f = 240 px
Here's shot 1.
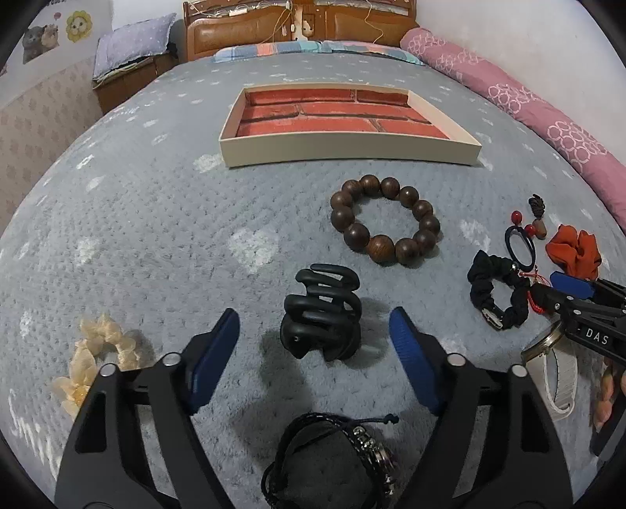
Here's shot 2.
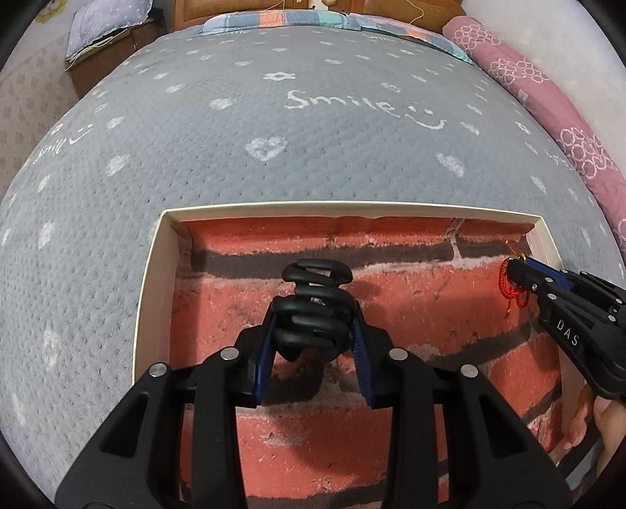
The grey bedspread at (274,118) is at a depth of 25 centimeters.
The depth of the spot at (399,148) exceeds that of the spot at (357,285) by 8 centimeters.
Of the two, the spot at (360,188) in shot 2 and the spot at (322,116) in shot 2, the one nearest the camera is the spot at (360,188) in shot 2.
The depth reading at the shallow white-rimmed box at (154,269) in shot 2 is 12 centimeters.
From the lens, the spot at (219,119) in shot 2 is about 25 centimeters away.
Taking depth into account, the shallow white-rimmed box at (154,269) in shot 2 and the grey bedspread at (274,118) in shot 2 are 22 centimeters apart.
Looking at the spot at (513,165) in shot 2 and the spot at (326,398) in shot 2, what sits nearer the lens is the spot at (326,398) in shot 2.
